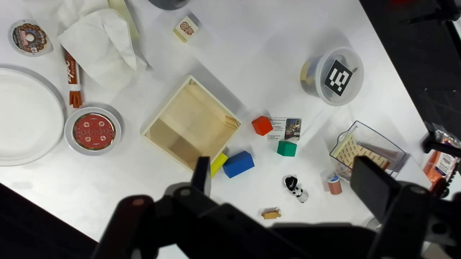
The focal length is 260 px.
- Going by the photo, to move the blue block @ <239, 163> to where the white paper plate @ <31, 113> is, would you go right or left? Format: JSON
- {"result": "left"}
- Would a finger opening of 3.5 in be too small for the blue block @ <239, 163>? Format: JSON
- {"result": false}
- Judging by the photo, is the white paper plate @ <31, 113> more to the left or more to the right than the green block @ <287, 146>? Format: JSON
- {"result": "left"}
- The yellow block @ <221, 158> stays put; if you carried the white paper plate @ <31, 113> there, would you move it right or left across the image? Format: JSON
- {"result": "right"}
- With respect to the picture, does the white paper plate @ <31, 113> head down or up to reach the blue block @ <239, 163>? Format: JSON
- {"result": "down"}
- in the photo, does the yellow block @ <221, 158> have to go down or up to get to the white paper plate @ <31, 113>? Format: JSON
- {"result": "up"}
